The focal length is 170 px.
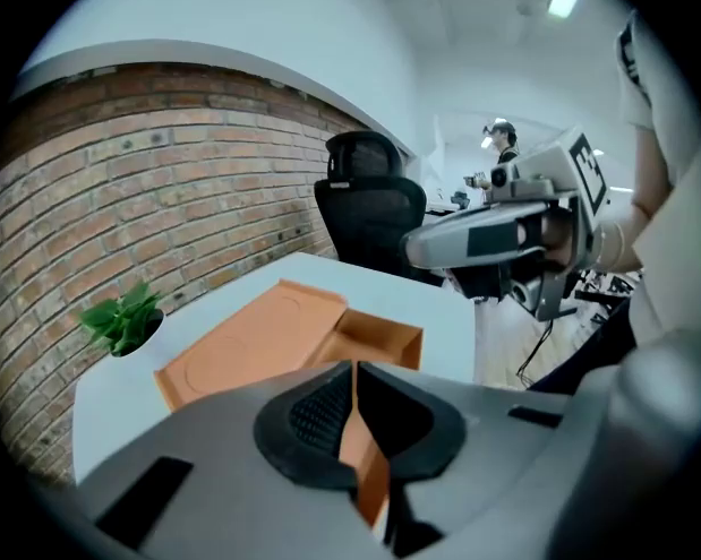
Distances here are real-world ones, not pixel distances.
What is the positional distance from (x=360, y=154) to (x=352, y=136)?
63 millimetres

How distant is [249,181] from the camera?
529 mm

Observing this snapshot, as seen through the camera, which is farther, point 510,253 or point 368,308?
point 368,308

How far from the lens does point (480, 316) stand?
1481 mm

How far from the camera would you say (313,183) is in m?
0.797

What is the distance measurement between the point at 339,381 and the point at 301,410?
1.42 inches

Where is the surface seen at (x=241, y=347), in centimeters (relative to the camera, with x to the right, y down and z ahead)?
(-13.2, 8.3, 18.2)

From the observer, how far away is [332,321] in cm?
22.9

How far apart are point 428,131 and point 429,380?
2684 millimetres

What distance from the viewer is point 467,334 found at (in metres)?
0.282

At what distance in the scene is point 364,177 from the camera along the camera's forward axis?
1.554ft

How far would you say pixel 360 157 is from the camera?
48.2 centimetres

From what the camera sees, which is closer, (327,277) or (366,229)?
(327,277)

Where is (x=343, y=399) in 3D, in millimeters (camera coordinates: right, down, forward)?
(-4, 72, 90)

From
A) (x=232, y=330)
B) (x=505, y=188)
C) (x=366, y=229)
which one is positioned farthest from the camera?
(x=366, y=229)

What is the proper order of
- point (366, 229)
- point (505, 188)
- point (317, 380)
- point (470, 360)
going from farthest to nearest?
point (366, 229)
point (470, 360)
point (505, 188)
point (317, 380)

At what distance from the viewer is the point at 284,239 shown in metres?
0.749

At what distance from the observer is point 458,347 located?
258mm

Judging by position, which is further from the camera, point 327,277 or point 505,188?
point 327,277

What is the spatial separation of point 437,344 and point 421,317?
72mm

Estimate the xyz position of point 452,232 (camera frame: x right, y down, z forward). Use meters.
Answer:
(0.064, -0.030, 0.096)

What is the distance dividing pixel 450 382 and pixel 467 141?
5.763 metres

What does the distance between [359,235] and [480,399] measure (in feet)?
2.174
